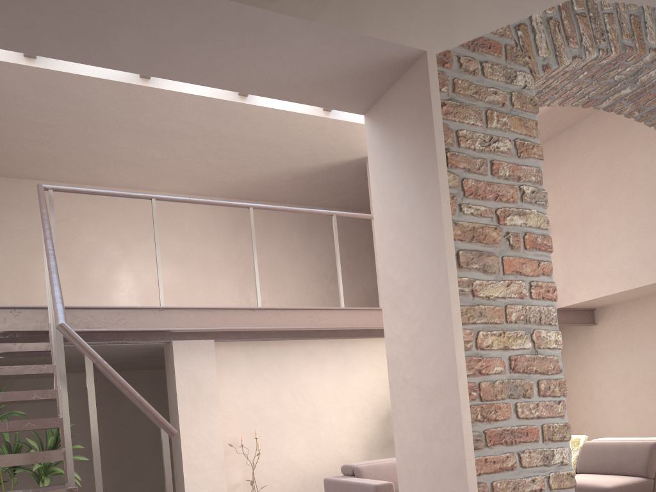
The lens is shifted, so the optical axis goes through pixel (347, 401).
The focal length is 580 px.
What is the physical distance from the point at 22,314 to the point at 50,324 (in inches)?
32.3

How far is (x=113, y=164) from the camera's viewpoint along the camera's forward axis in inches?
260

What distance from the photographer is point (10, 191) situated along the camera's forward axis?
6.71m

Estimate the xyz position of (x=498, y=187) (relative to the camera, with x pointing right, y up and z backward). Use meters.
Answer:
(0.48, 0.67, -1.83)

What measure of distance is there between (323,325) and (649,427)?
13.6 ft

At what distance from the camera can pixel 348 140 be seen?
6.56 m

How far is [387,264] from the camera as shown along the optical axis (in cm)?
200

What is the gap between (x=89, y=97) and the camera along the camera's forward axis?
5267 mm

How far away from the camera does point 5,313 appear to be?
441 centimetres

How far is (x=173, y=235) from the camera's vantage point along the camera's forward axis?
7.54 meters

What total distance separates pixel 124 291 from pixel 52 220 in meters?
2.66

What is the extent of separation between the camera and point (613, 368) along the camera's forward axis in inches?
285

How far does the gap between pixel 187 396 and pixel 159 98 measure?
2.78m

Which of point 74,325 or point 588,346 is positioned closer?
point 74,325

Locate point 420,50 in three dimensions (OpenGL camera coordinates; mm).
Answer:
(216, 1041, -1723)

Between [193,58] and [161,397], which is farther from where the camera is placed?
[161,397]

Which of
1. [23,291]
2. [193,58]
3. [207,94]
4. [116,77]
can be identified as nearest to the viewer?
[193,58]

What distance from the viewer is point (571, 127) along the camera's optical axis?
672 cm

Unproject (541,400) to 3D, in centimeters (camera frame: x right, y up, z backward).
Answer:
(62, 0, -186)

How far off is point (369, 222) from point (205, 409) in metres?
4.69

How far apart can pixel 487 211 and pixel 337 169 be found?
5.99 metres

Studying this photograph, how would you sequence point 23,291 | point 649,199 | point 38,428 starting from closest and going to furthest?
point 38,428
point 649,199
point 23,291

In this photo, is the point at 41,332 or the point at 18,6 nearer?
the point at 18,6
